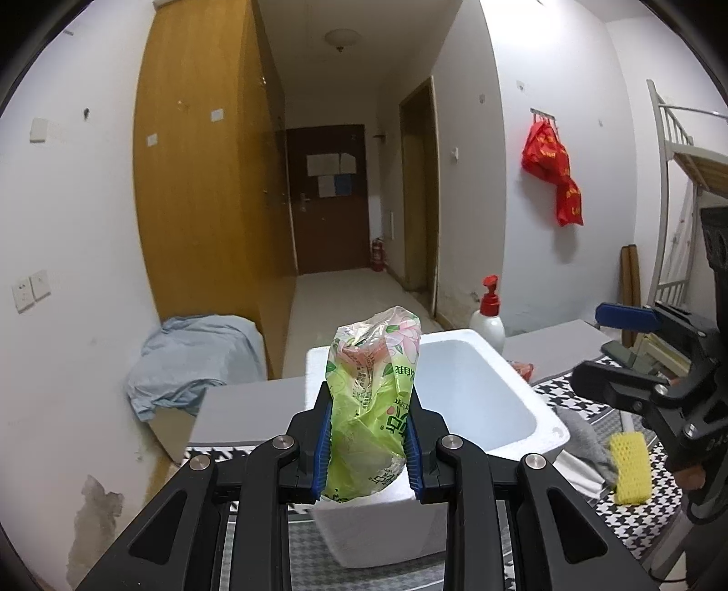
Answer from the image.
Q1. Along the viewing direction, how far away is the spot at pixel (361, 89)?
A. 89.0 centimeters
B. 285.8 centimeters
C. 159.5 centimeters
A1. B

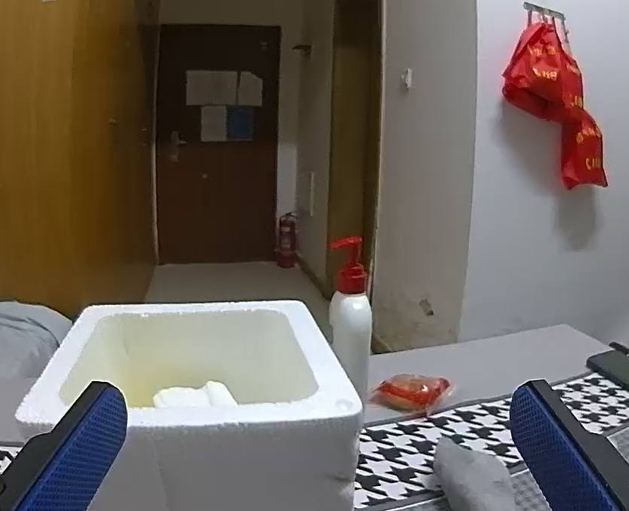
Q2. Along the viewing direction, how far away is the spot at pixel (600, 453)?
A. 3.5 centimeters
B. 7.3 centimeters
A2. B

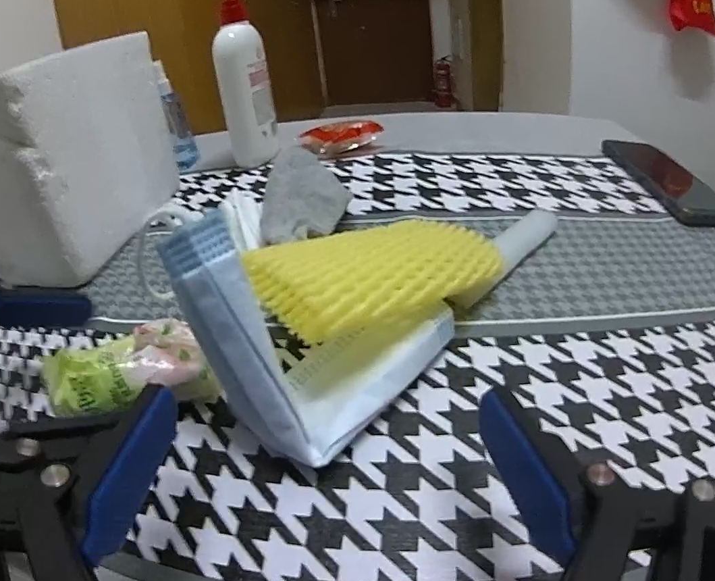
Q3. Along the viewing direction, how far away is the spot at pixel (365, 557)?
A. 18.3 centimeters
B. 11.3 centimeters
A3. B

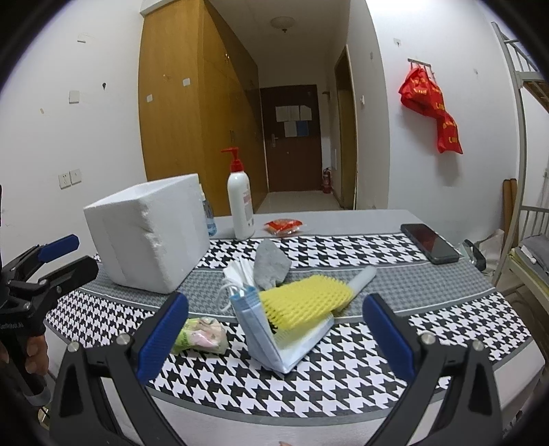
Q4. Along the viewing direction, how far away is the spot at pixel (160, 98)?
A. 120.5 centimeters
B. 169.0 centimeters
A4. A

